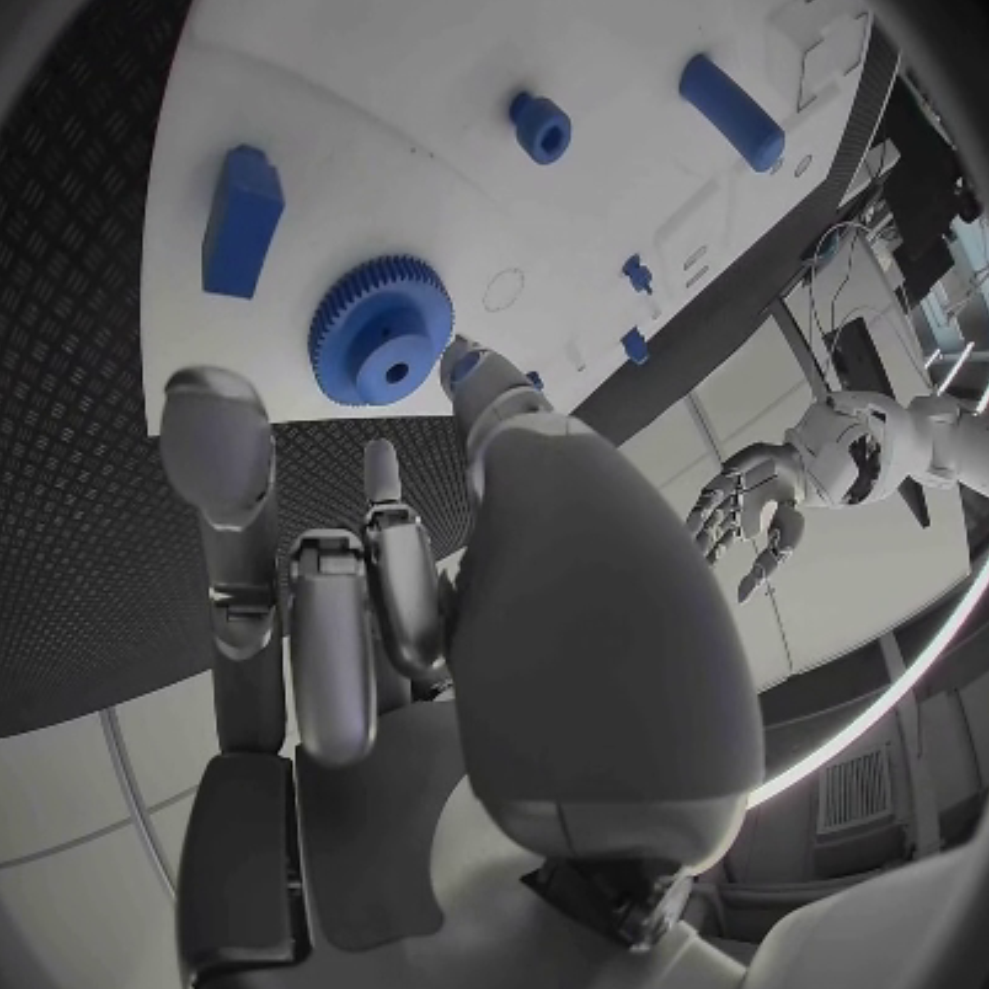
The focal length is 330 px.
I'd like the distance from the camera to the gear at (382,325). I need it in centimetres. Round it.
Estimated at 11 centimetres.
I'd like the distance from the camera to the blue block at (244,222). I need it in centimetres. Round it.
Estimated at 5 centimetres.
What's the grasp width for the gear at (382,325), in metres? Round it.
That'd be about 0.06 metres.
